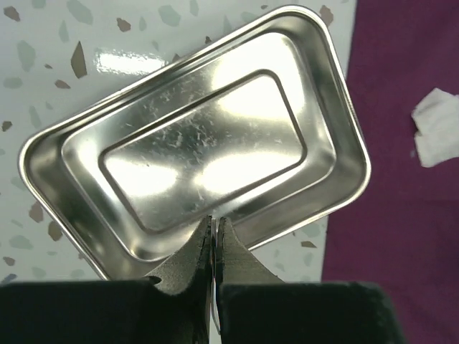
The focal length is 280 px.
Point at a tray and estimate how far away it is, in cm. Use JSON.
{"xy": [241, 132], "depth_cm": 24.8}
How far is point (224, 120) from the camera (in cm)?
24.3
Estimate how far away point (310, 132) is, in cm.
25.5
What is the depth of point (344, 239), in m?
0.293
